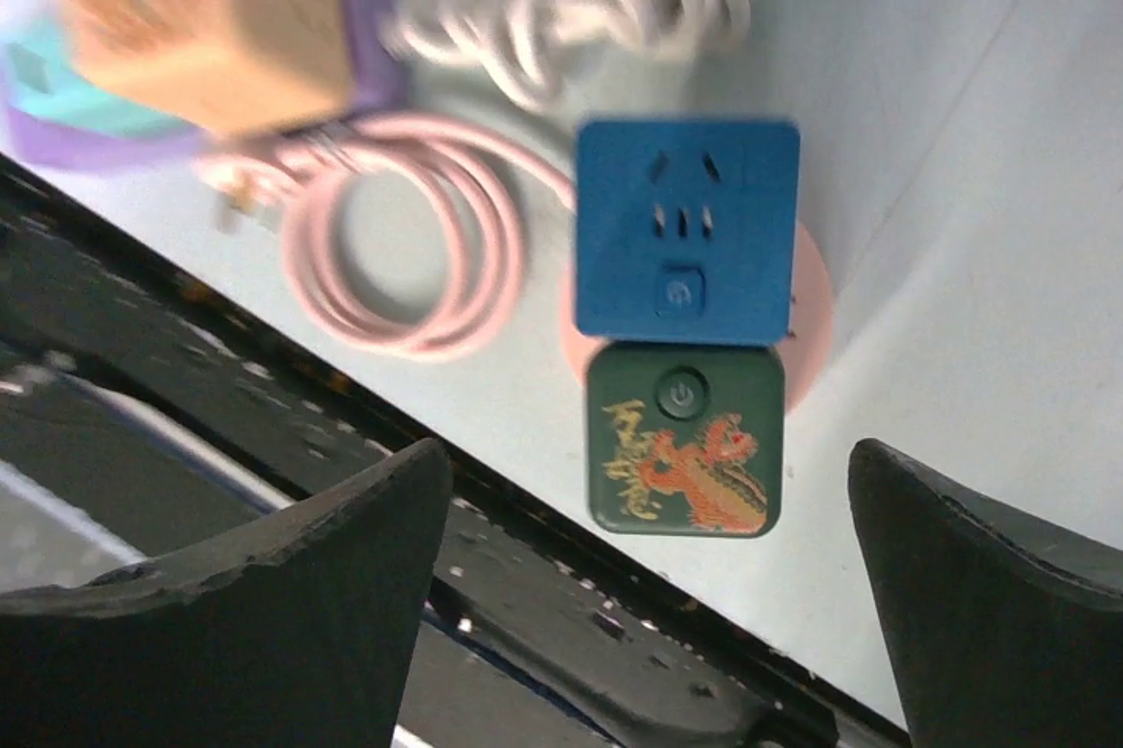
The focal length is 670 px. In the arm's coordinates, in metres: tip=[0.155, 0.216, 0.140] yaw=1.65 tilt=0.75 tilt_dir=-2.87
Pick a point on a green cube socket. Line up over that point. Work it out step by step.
Green cube socket: at (683, 401)
Spot straight below the gripper: (671, 418)
Error right in the image: about 0.003 m
Error up in the image: about 0.005 m
Image right, in the arm's axes = (cos(yaw), sin(yaw)) = (cos(1.65), sin(1.65)) = (-0.079, 0.997)
Image up, in the arm's axes = (-sin(yaw), cos(yaw)) = (-0.997, -0.079)
Move = error right * image right + error up * image up = 0.003 * (-0.079, 0.997) + 0.005 * (-0.997, -0.079) = (-0.005, 0.003) m
Goal = tip + move = (0.155, 0.216) + (-0.005, 0.003) = (0.150, 0.219) m
Distance to move = sqrt((-0.005)^2 + 0.003^2) = 0.006 m
Lined up before moving (within 0.02 m)? 0.006 < 0.02, so yes
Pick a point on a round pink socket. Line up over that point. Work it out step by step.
Round pink socket: at (807, 343)
Spot straight below the gripper: (671, 418)
Error right in the image: about 0.041 m
Error up in the image: about 0.011 m
Image right, in the arm's axes = (cos(yaw), sin(yaw)) = (cos(1.65), sin(1.65)) = (-0.079, 0.997)
Image up, in the arm's axes = (-sin(yaw), cos(yaw)) = (-0.997, -0.079)
Move = error right * image right + error up * image up = 0.041 * (-0.079, 0.997) + 0.011 * (-0.997, -0.079) = (-0.014, 0.040) m
Goal = tip + move = (0.155, 0.216) + (-0.014, 0.040) = (0.141, 0.256) m
Distance to move = sqrt((-0.014)^2 + 0.040^2) = 0.042 m
Lined up before moving (within 0.02 m)? 0.042 >= 0.02, so no
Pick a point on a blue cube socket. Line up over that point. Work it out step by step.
Blue cube socket: at (687, 183)
Spot straight below the gripper: (671, 418)
Error right in the image: about 0.005 m
Error up in the image: about 0.063 m
Image right, in the arm's axes = (cos(yaw), sin(yaw)) = (cos(1.65), sin(1.65)) = (-0.079, 0.997)
Image up, in the arm's axes = (-sin(yaw), cos(yaw)) = (-0.997, -0.079)
Move = error right * image right + error up * image up = 0.005 * (-0.079, 0.997) + 0.063 * (-0.997, -0.079) = (-0.063, 0.000) m
Goal = tip + move = (0.155, 0.216) + (-0.063, 0.000) = (0.092, 0.216) m
Distance to move = sqrt((-0.063)^2 + 0.000^2) = 0.063 m
Lined up before moving (within 0.02 m)? 0.063 >= 0.02, so no
